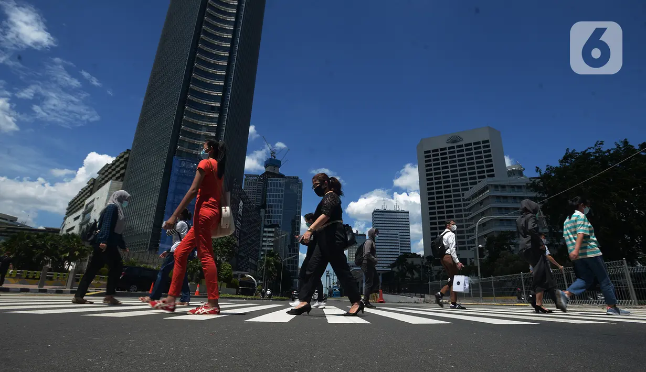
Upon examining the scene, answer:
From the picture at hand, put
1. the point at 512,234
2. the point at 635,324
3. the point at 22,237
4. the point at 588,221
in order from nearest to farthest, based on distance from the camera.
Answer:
the point at 635,324
the point at 588,221
the point at 22,237
the point at 512,234

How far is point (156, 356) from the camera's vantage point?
146 cm

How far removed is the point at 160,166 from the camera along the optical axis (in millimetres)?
78000

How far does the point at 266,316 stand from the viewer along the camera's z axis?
3998 mm

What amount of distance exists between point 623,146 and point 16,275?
4632cm

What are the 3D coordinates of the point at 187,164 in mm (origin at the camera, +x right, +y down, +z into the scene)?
(-31939, -5014, 77312)

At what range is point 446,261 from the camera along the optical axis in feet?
24.3

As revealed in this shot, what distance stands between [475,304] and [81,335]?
20001mm

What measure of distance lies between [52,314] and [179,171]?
79928 mm

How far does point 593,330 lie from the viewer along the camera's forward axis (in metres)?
2.63

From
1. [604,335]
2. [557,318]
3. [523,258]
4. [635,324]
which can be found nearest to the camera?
[604,335]

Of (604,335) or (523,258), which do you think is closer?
(604,335)

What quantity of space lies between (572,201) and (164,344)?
646cm

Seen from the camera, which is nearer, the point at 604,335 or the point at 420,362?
the point at 420,362

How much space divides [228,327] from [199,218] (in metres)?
1.78

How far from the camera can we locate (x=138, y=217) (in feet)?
248

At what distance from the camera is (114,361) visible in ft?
4.36

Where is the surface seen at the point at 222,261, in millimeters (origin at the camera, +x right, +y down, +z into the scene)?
(-15564, 11714, 50625)

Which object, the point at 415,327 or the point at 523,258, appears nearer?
the point at 415,327

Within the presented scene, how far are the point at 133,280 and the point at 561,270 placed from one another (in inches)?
891

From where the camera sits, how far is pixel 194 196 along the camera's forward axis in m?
4.10

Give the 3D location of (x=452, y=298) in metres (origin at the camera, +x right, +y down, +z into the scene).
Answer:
(3.08, 2.69, 7.78)

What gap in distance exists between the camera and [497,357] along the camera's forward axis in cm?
161
